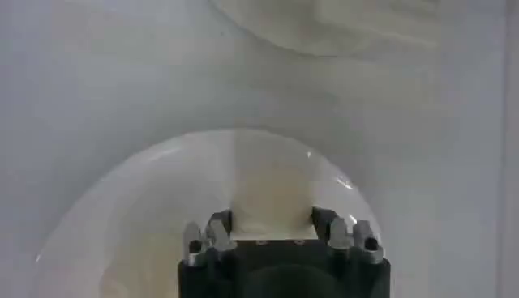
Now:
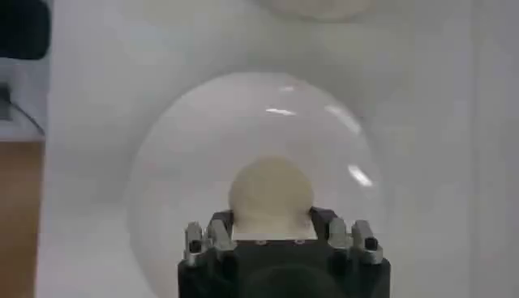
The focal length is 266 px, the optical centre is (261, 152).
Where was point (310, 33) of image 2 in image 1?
[304, 71]
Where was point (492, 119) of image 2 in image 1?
out of view
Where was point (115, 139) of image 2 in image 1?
[16, 221]
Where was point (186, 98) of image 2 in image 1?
[123, 166]
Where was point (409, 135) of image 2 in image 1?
[423, 202]
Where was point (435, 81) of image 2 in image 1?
[456, 133]
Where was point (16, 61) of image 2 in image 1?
out of view
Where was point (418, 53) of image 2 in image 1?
[437, 98]
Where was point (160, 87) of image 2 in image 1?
[91, 144]
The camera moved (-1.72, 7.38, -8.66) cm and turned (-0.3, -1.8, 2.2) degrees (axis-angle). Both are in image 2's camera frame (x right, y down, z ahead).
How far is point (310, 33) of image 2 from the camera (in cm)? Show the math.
Same point in image 1: (304, 71)
Lens distortion: small
With the camera's turn undone = (304, 71) rotated by (0.3, 1.8, -2.2) degrees = (309, 67)
Parallax in y = 67 - 33 = 34 px
Pixels from centre = 67 - 152 = -85 px
Depth = (focal length · move down - pixels from centre · move ahead) / parallax = (266 · 7.38 - (-85) · (-8.66)) / 34 = (1963.08 - 736.1) / 34 = 1226.98 / 34 = 36.1 cm
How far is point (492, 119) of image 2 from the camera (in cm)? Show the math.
Same point in image 1: out of view, so can't triangulate
Estimated depth ≈ 41.8 cm
